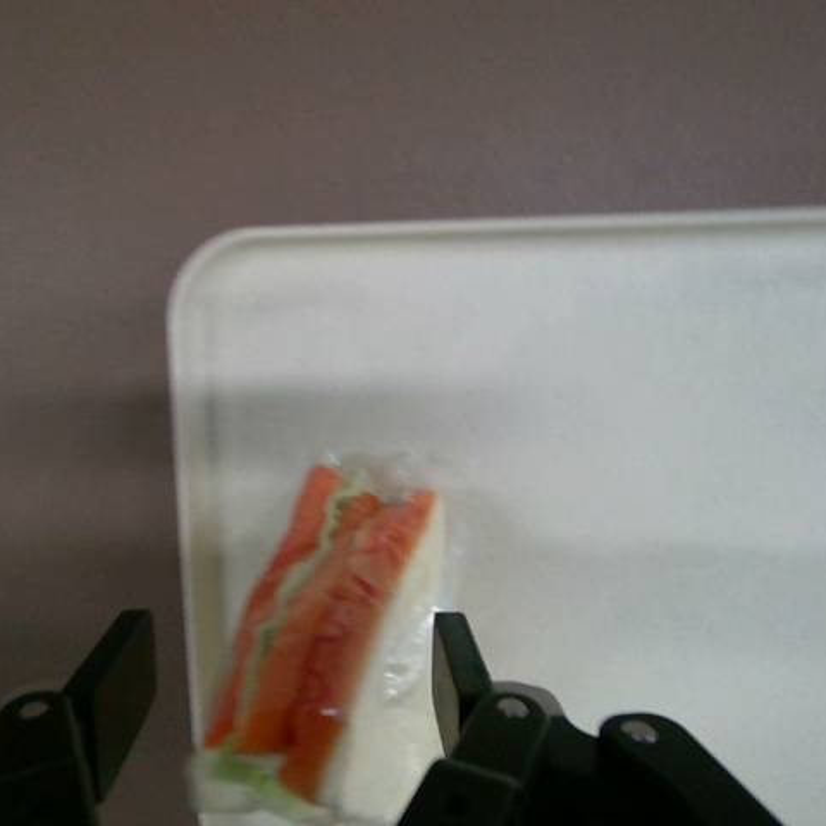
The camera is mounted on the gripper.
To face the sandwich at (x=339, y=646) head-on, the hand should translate 10mm right and 12mm down.
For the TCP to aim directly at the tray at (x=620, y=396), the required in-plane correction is 112mm right and 48mm up.
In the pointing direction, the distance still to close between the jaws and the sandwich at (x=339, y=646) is 18mm.
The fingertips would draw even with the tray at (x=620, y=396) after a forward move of 86mm.
